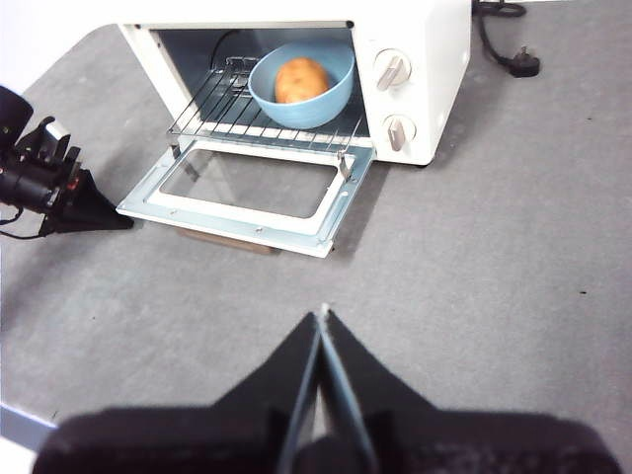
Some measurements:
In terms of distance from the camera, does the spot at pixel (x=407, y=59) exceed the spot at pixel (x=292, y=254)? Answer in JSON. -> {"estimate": false}
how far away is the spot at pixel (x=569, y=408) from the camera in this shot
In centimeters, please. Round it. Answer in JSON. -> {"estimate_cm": 36}
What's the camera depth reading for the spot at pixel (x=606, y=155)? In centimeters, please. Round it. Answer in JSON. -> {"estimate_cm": 50}
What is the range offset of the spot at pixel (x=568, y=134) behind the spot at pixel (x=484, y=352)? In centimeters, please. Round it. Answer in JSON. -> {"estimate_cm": 13}
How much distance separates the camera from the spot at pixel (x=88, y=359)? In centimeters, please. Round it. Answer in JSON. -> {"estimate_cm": 49}
